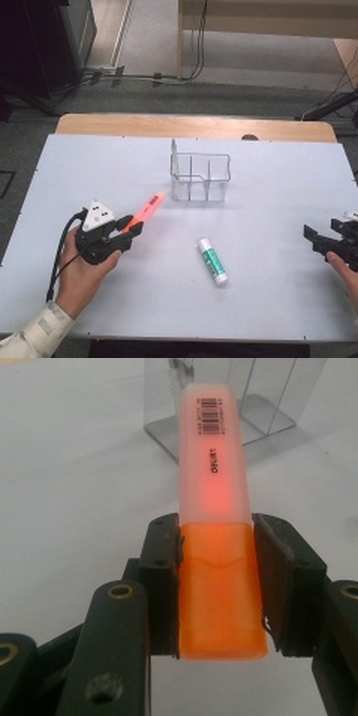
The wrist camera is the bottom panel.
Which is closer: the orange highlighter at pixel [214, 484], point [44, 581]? The orange highlighter at pixel [214, 484].
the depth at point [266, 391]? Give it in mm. Around 223 mm.
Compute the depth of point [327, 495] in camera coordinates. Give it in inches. Around 9.0 in.
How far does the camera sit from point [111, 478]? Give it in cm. Around 21.8 cm.
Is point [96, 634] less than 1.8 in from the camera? No.
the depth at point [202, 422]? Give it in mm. Around 149 mm.
